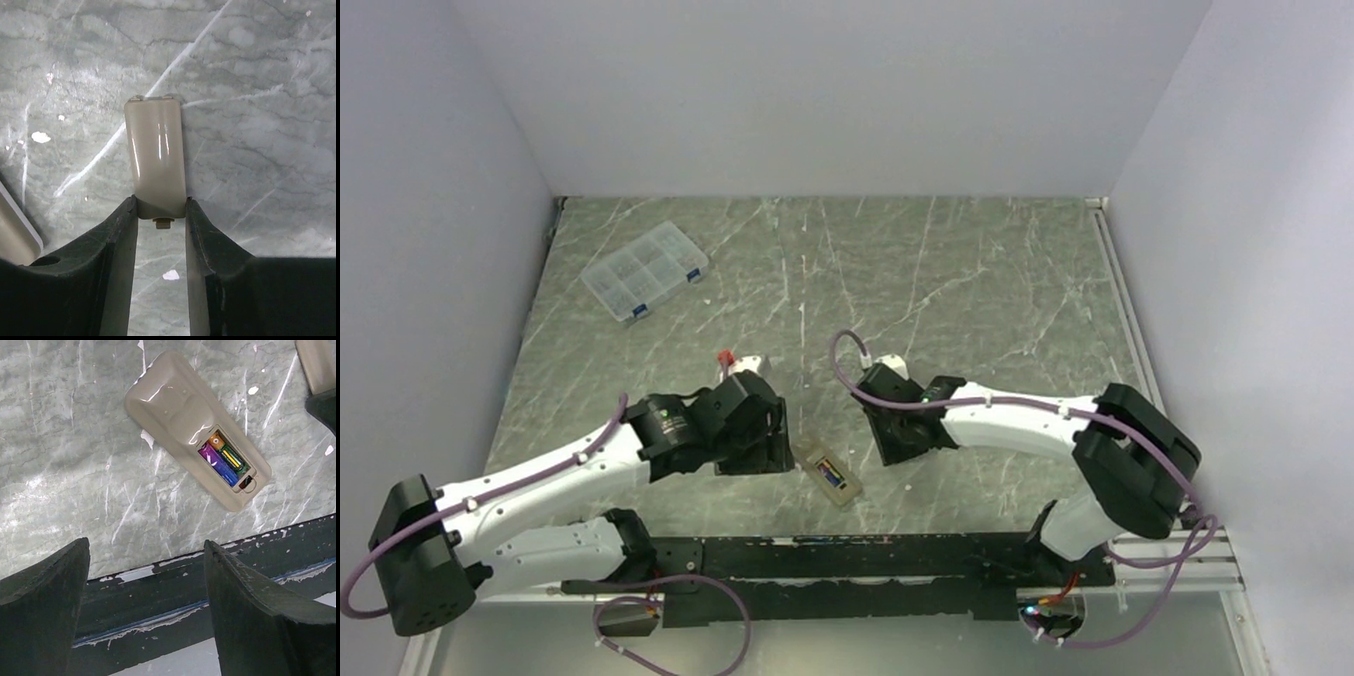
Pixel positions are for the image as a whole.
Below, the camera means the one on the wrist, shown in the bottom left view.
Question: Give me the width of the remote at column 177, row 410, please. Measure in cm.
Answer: approximately 4.9cm

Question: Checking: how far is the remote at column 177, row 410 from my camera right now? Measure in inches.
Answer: approximately 7.5in

